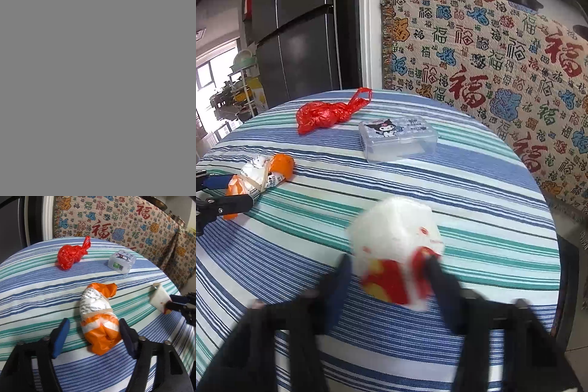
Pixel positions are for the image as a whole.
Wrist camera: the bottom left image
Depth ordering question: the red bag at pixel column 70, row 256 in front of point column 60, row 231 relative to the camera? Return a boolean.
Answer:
true
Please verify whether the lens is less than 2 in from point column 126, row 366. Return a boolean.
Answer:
false
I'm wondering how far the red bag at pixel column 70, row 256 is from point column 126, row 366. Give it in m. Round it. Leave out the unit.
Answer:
0.23
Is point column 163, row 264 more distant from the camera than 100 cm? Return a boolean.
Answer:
false
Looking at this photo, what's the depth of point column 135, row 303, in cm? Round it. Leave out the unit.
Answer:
17
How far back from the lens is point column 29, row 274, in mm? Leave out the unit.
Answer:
163
